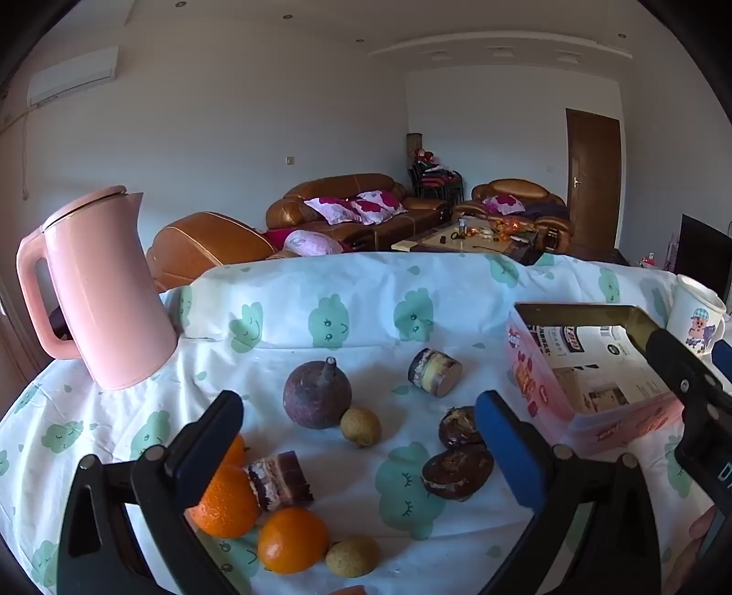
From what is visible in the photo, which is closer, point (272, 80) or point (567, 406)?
point (567, 406)

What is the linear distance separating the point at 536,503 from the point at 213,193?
255.3 centimetres

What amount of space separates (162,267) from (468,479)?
5.714 ft

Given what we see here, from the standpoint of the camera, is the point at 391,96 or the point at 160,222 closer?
the point at 160,222

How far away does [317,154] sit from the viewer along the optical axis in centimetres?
272.6

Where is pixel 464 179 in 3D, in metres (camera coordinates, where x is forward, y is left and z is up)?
(3.781, -1.651, 2.077)

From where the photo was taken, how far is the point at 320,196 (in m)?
2.571

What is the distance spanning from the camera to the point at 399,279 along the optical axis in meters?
0.299

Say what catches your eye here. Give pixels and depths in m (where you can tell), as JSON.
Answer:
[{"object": "pink jug", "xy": [105, 293]}, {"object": "dark purple fruit", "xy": [317, 395], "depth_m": 0.176}, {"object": "tablecloth", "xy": [366, 321], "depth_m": 0.293}]

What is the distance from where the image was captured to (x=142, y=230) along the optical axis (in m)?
1.582

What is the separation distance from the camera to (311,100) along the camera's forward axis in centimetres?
241.5

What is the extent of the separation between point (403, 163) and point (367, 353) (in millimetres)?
4512

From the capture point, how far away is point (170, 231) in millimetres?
1091

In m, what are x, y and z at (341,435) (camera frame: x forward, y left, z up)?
(0.187, 0.011, -0.087)

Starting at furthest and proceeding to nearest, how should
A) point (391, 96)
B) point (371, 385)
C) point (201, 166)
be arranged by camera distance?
point (391, 96) > point (201, 166) > point (371, 385)

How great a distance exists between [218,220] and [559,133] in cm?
438.3

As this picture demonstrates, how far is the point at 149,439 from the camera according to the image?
0.165 meters

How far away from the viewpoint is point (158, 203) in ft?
5.337
